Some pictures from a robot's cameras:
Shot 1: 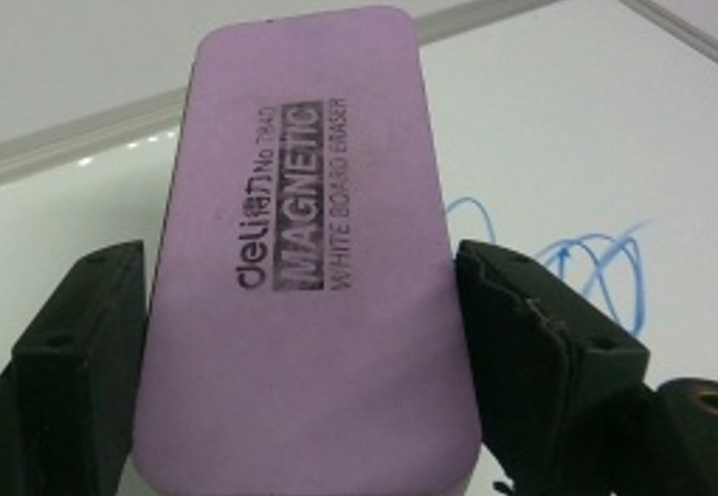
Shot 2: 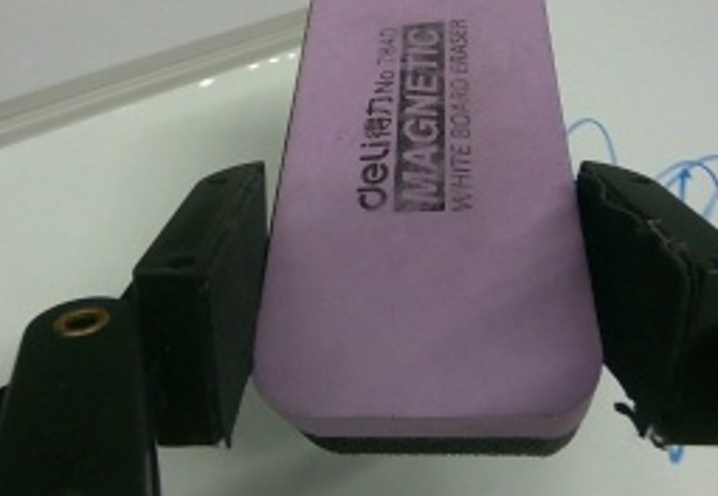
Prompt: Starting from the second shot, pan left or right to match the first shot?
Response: Right

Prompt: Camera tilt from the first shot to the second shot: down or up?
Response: Down

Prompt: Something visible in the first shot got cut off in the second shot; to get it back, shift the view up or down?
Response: Up

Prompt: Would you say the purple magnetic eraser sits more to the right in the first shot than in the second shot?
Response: No

